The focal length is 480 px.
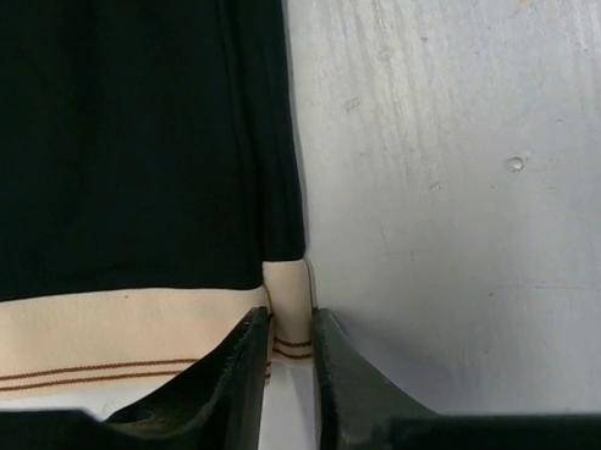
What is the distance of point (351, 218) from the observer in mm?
141

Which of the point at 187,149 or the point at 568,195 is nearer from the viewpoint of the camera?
the point at 568,195

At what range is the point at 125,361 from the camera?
0.162 metres

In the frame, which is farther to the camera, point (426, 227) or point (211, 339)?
point (211, 339)

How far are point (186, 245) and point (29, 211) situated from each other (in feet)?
0.185

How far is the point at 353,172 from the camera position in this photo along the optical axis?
139mm

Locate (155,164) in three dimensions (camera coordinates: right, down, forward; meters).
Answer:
(-0.045, -0.019, 0.150)

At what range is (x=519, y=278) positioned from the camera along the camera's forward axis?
125 millimetres

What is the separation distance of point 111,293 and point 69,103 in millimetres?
63

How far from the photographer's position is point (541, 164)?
119mm

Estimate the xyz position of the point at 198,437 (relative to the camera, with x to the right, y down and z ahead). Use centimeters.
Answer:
(-1.2, 2.4, 5.4)

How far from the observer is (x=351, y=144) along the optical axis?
0.138 meters

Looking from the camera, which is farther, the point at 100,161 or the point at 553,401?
the point at 100,161

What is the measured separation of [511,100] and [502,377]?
0.250ft

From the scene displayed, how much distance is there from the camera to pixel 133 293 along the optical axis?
158 mm

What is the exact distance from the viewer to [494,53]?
0.391ft

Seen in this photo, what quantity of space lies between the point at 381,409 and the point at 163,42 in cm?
12.3

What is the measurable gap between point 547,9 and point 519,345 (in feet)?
0.286

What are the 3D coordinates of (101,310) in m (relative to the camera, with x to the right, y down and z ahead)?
(-0.067, 0.029, 0.162)

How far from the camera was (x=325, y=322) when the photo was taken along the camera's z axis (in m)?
0.126

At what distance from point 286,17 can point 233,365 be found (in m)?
0.099
